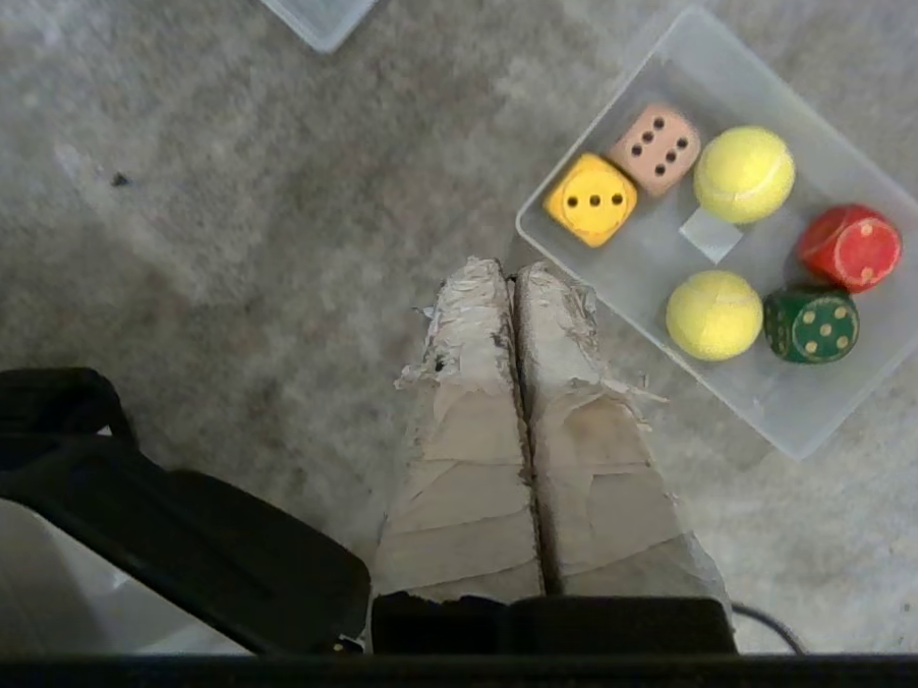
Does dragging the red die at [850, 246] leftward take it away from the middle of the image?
No
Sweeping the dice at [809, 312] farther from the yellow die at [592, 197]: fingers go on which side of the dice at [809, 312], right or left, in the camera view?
Left
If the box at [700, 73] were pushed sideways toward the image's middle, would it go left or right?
Left
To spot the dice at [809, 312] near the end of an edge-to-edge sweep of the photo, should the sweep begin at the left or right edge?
Left
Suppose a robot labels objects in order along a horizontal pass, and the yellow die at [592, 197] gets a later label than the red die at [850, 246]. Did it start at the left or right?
Right
